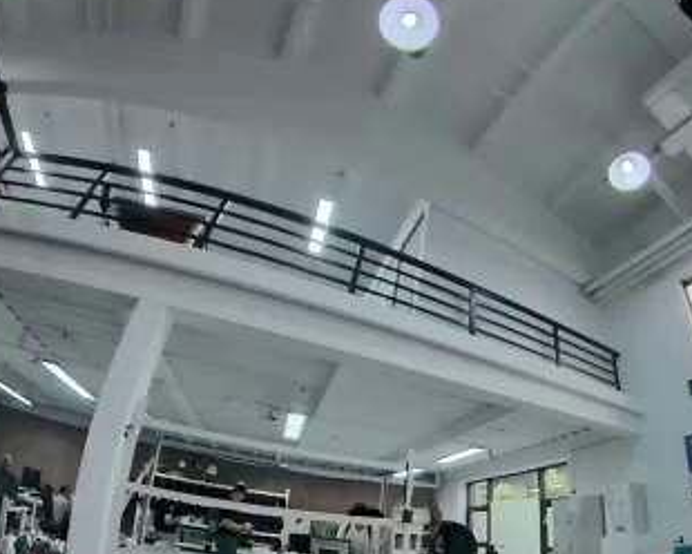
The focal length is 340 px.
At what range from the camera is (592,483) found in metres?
3.111

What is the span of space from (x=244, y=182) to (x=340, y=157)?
227.3 centimetres

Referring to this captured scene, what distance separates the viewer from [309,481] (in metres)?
5.566

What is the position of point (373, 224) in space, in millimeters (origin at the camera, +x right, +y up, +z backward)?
(459, 906, -6129)

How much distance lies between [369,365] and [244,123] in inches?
135.44

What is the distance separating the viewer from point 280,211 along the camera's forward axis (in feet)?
11.295

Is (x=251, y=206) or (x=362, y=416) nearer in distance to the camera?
(x=251, y=206)

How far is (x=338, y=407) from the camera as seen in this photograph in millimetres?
4113

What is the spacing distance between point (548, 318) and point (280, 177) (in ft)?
15.192

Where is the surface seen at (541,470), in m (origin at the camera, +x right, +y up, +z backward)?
(3.029, -2.990, -4.117)

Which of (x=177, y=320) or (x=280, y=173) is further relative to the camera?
(x=280, y=173)

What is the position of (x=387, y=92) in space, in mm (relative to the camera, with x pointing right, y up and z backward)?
(442, 2611, -4884)

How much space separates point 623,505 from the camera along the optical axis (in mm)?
2343

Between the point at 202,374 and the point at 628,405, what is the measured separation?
17.371ft

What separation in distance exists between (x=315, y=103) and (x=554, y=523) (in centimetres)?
664.0

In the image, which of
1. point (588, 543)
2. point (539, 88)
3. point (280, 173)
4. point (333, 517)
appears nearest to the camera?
point (333, 517)

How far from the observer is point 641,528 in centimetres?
207.3

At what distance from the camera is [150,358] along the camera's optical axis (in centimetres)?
235.8

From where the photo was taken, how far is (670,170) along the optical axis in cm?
345.2

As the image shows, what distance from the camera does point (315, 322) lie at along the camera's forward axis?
270.1cm

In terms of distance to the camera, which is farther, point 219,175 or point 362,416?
point 219,175

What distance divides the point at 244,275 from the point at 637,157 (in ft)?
14.118

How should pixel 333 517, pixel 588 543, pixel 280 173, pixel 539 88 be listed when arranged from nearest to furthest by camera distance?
1. pixel 333 517
2. pixel 588 543
3. pixel 539 88
4. pixel 280 173
